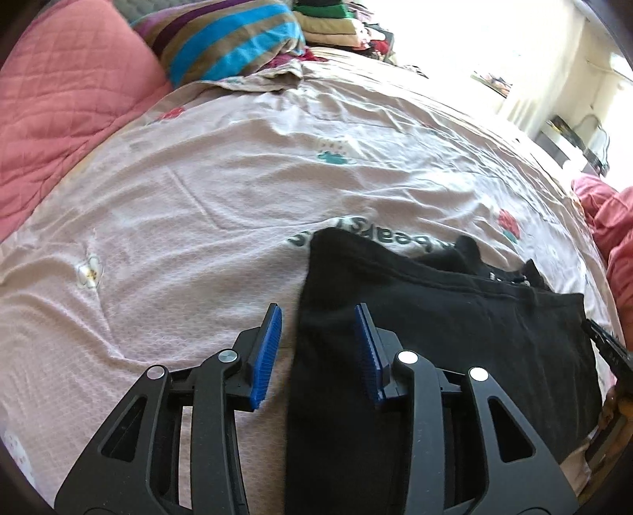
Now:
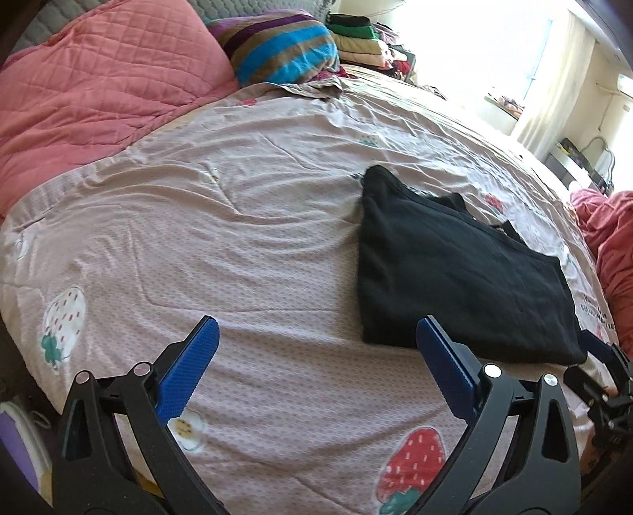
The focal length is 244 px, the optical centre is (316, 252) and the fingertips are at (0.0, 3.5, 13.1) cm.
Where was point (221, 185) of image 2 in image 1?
[100, 289]
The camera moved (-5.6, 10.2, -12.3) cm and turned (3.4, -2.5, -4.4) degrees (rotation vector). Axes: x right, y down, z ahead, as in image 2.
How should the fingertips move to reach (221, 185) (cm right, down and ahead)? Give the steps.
Same point in image 1: (100, 289)
Lens distortion: too large to triangulate
Depth by eye ≈ 26.1 cm
Right of the camera ≈ -10.9 cm
Down from the camera ≈ -7.8 cm
From the fingertips = (right, down, depth) - fingertips = (-10.9, -7.8, 26.1) - (0.0, 3.5, 13.1) = (-10.9, -11.3, 13.0) cm
Between the fingers? no
